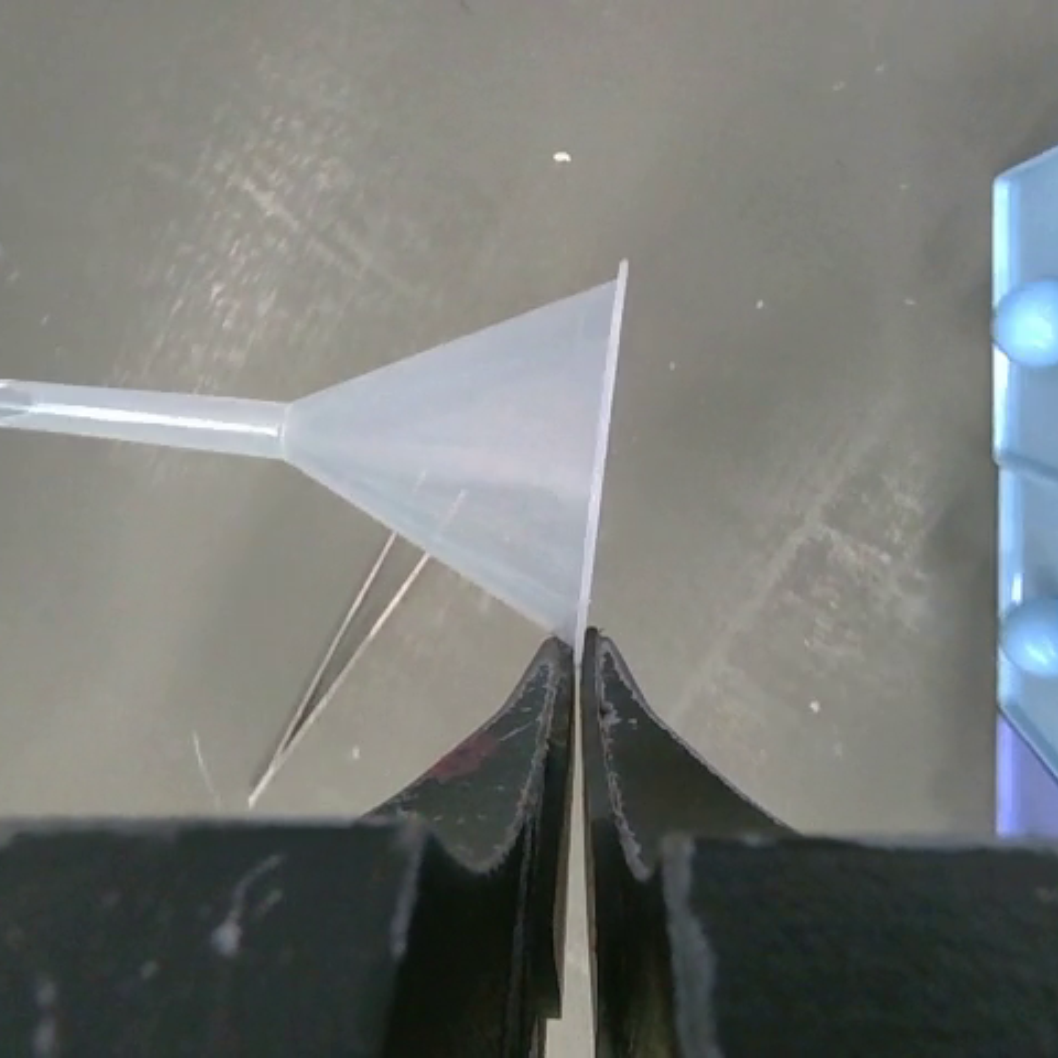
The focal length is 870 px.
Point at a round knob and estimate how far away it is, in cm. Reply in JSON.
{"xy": [1039, 314], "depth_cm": 18.2}
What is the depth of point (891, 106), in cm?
21.3
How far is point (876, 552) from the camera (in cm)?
24.4
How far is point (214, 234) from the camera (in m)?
0.230
